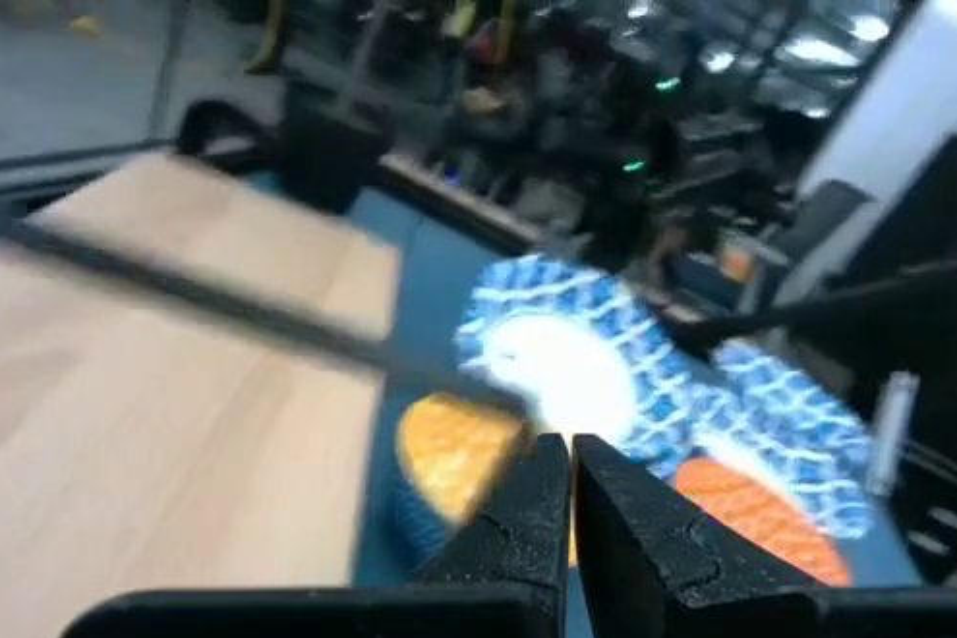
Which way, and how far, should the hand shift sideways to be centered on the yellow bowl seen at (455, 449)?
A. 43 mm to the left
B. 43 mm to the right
A
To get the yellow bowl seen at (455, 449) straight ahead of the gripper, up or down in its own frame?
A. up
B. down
B
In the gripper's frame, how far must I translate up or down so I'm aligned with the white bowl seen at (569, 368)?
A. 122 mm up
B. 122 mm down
B
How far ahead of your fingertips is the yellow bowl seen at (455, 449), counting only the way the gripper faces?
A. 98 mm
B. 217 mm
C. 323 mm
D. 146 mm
B
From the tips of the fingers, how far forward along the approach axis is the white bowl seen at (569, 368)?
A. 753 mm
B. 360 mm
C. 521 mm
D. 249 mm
B
